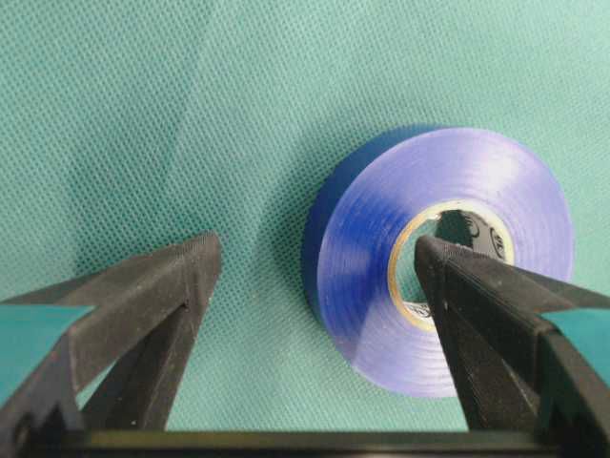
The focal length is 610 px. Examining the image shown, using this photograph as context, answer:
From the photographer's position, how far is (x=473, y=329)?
0.134 meters

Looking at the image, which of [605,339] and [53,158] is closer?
[605,339]

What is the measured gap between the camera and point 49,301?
0.106 metres

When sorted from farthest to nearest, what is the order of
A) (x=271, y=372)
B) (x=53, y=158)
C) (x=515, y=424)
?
(x=271, y=372) → (x=53, y=158) → (x=515, y=424)

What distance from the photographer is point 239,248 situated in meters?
0.162

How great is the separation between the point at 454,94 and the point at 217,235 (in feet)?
0.248

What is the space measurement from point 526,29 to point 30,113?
0.436ft

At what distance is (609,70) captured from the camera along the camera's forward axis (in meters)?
0.178

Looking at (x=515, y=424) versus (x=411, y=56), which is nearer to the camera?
(x=515, y=424)

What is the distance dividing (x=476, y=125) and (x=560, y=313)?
8.3 cm

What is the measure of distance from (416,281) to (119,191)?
8.6 centimetres

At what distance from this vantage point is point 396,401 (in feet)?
0.605

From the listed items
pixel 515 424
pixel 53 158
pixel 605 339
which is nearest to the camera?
pixel 605 339

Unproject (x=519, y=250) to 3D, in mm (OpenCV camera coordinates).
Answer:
(60, 7, 161)

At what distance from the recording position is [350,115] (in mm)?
162

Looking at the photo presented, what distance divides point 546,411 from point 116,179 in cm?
10.9

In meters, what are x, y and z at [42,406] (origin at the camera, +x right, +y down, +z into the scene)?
(-0.037, 0.026, 0.087)

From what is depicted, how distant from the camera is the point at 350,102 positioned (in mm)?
161

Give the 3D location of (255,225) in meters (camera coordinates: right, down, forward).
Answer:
(-0.010, 0.000, 0.162)

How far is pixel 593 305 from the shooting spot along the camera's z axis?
105 millimetres

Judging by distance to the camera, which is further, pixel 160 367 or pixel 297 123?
pixel 297 123

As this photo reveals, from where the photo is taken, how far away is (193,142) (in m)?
0.154
